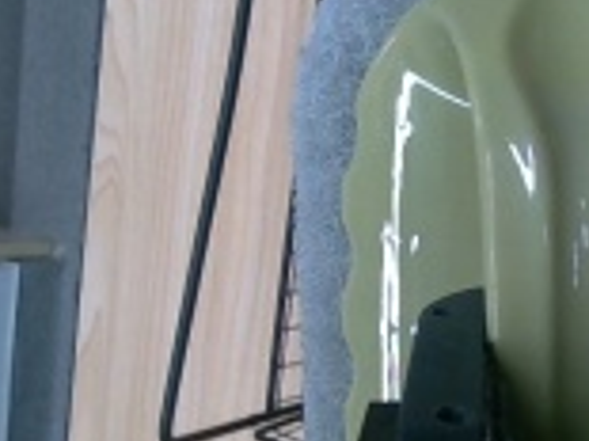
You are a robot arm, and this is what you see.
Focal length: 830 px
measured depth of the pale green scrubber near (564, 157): 3.4in
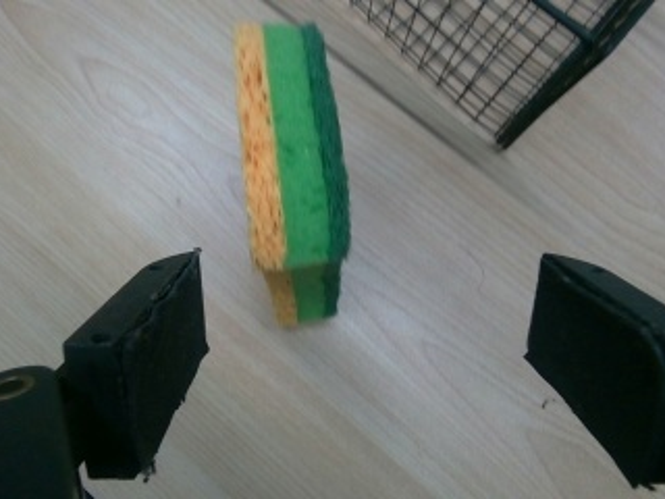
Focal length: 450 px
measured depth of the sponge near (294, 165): 4.4in
